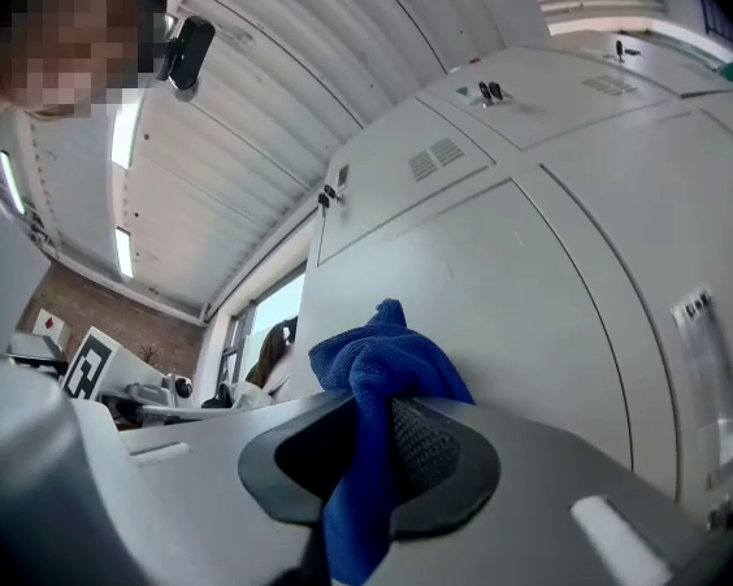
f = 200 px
Say which is more distant from the camera: the cloth at <381, 364> or pixel <272, 316>. Answer in a sentence. Between the cloth at <381, 364> and pixel <272, 316>, the object deeper in the scene is pixel <272, 316>.
Compute the depth difference, pixel <348, 196> minus pixel <421, 324>. A rough figure will do. Answer in a sentence. The depth of pixel <348, 196> exceeds that of pixel <421, 324> by 7 inches.
Guess how far pixel <237, 298> is from the lens. A rough figure will do. Answer in a sentence. As far as I can tell, pixel <237, 298> is 104 inches from the camera.
How far apart are the cloth at <381, 364> and pixel <356, 120> in real space, point to point? A rough figure will do. Answer in a sentence. The actual distance between the cloth at <381, 364> and pixel <356, 120> is close to 66 inches.
Camera-to-pixel <356, 120> range? A rough figure will do. Answer in a sentence. As far as I can tell, pixel <356, 120> is 46 inches from the camera.
Out of pixel <274, 295> and pixel <334, 112>, which is closer in? Answer in a sentence. Of pixel <274, 295> and pixel <334, 112>, the one in front from the camera's view is pixel <334, 112>.
Q: distance between pixel <348, 196> and pixel <274, 295>? A rough figure will do. Answer in a sentence. A straight line from pixel <348, 196> to pixel <274, 295> would be 93 inches long.
How much is the distance from pixel <272, 316> to pixel <421, 324>? A rough figure will do. Answer in a sentence. The segment joining pixel <272, 316> and pixel <421, 324> has a length of 93 inches.
